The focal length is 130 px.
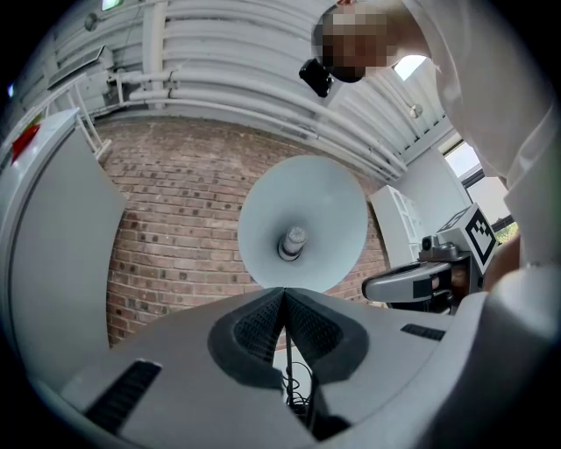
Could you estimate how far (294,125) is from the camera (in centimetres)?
121.6

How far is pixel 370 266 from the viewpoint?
106.5cm

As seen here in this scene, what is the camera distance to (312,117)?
4.247ft

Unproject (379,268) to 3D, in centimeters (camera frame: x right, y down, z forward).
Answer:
(95.1, 45.5, 110.5)

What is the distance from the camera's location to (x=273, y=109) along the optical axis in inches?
40.14

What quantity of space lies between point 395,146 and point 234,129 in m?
2.676

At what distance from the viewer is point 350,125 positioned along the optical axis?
1218mm

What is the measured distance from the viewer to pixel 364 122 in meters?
1.460

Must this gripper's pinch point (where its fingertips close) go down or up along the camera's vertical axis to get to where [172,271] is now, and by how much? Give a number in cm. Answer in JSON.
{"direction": "down", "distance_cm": 18.6}

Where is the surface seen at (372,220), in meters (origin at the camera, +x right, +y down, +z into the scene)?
(1.036, -0.028, 1.356)

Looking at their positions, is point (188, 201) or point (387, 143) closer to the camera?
point (188, 201)

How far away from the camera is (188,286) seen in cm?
52.7

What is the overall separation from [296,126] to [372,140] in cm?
103.0

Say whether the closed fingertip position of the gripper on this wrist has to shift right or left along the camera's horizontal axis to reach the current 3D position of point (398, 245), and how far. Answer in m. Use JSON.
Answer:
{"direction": "right", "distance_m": 1.114}

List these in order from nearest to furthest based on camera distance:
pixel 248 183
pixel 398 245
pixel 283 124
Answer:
pixel 248 183 < pixel 398 245 < pixel 283 124

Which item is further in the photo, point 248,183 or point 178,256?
point 248,183

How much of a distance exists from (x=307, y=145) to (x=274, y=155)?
23.27 inches

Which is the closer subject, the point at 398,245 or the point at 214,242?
the point at 214,242

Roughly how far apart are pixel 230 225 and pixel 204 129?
0.976 m

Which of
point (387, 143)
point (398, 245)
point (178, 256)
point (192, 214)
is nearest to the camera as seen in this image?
point (178, 256)

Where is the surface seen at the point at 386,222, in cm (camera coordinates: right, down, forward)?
(108.5, -0.7, 119.0)

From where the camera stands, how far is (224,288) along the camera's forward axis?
595mm

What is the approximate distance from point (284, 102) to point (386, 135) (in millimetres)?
1769

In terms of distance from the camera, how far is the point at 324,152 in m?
1.554

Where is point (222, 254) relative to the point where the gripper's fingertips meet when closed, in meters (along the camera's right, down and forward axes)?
(-0.329, 0.115, 0.543)

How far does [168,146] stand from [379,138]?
276.7 centimetres

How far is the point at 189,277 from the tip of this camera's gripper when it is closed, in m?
0.674
